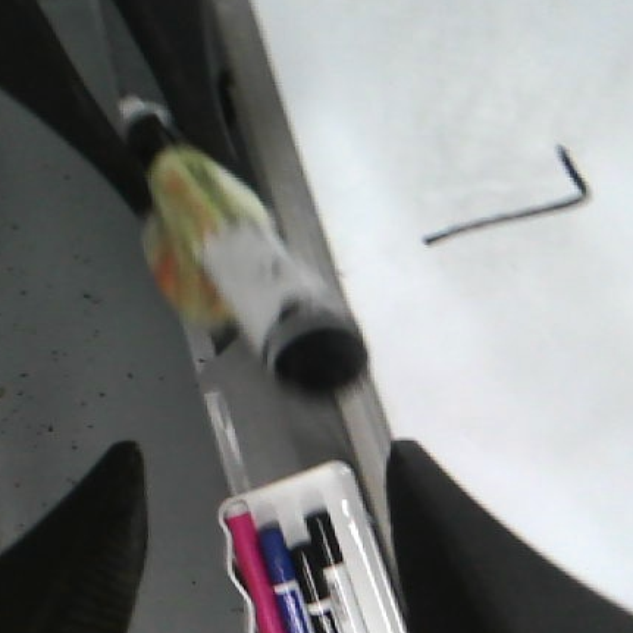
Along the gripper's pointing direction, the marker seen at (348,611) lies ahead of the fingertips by nine inches.
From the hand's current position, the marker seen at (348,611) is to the right.
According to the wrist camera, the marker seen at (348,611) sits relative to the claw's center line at ten inches down.
